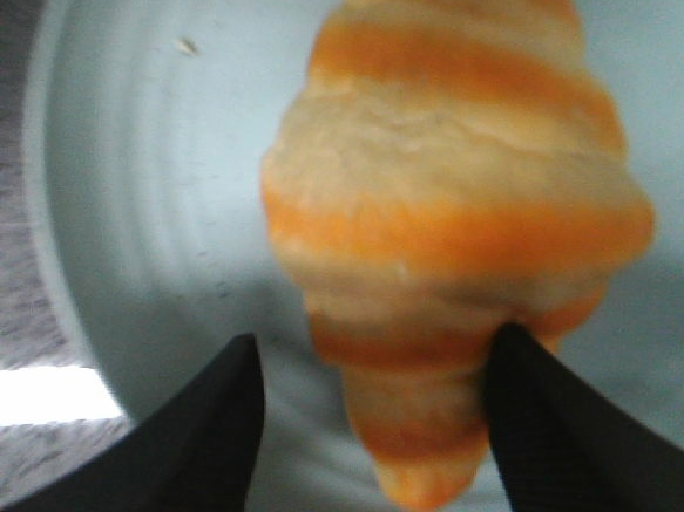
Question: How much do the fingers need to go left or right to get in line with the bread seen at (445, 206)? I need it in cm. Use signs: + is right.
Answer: +1.1

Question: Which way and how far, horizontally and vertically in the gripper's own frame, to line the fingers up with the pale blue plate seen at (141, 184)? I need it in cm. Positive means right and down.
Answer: (-5.9, -2.9)

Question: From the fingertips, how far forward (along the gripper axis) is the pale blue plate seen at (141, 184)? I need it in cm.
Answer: 3.9

